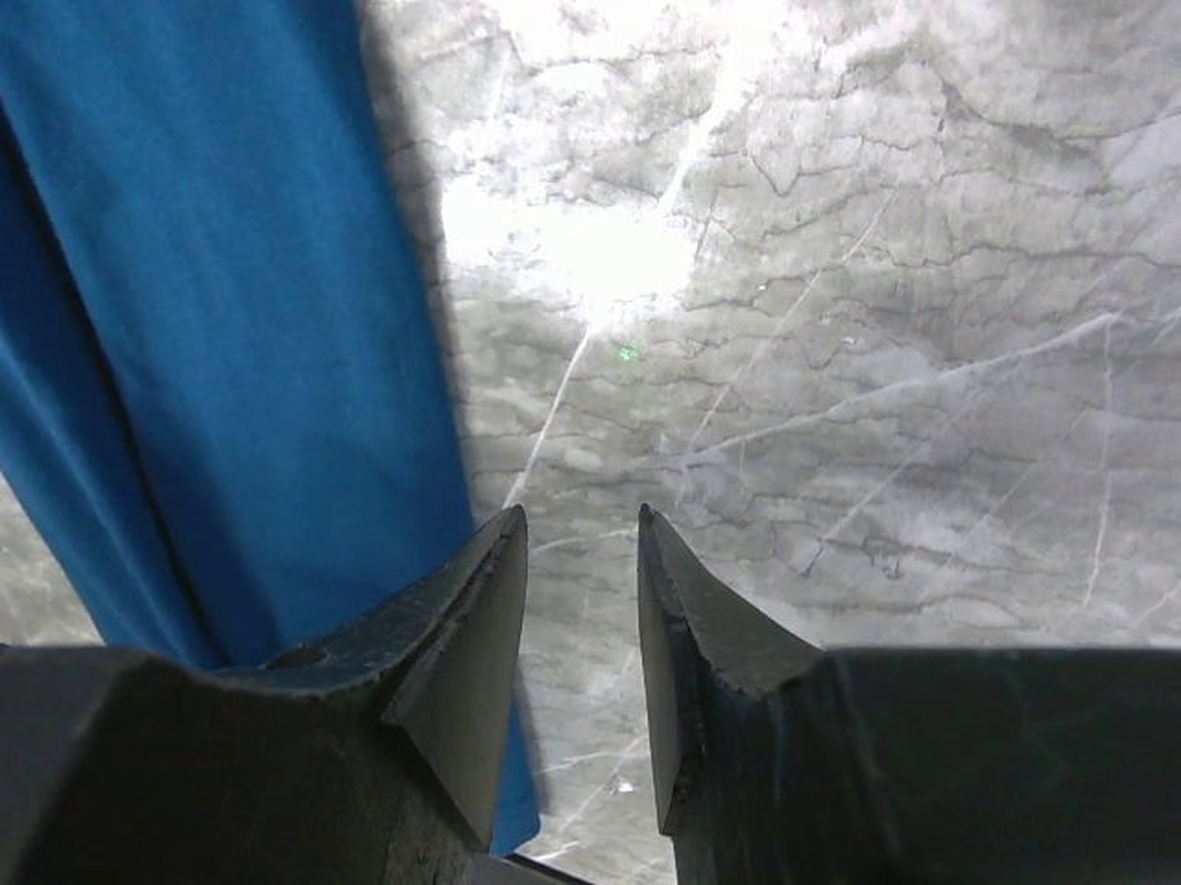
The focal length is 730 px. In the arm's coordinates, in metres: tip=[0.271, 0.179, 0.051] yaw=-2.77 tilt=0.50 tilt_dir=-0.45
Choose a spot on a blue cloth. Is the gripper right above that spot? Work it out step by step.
Blue cloth: pixel (231, 447)
Spot straight below the gripper: (640, 440)
Offset right in the picture ≈ -0.133 m
Offset up in the picture ≈ -0.025 m
Picture right, in the arm's axes = (cos(yaw), sin(yaw)) = (cos(-2.77), sin(-2.77)) = (-0.932, -0.363)
Picture up, in the arm's axes = (-sin(yaw), cos(yaw)) = (0.363, -0.932)
Move = offset right · picture right + offset up · picture up = -0.133 · (-0.932, -0.363) + (-0.025) · (0.363, -0.932) = (0.115, 0.072) m
New position = tip + move = (0.271, 0.179) + (0.115, 0.072) = (0.386, 0.251) m
Length of the move = √(0.115² + 0.072²) = 0.136 m
Lined up (within 0.02 m)? 0.136 ≥ 0.02, so no
